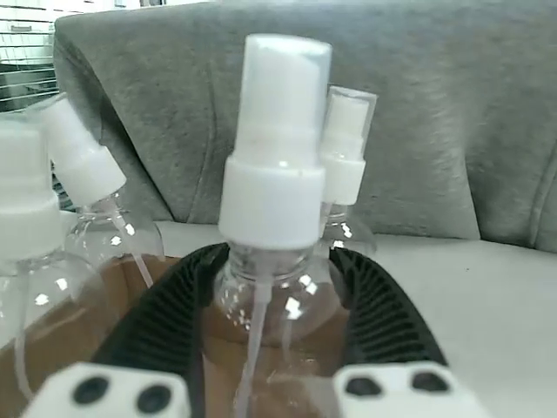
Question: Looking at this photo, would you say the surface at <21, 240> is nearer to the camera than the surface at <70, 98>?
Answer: Yes

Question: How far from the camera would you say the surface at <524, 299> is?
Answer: Around 27.0 cm

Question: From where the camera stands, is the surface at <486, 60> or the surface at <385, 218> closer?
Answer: The surface at <486, 60>

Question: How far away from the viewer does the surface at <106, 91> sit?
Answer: Around 30.4 cm

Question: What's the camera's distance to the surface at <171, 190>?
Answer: Around 34.7 cm

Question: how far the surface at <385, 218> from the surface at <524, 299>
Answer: Around 10.7 cm

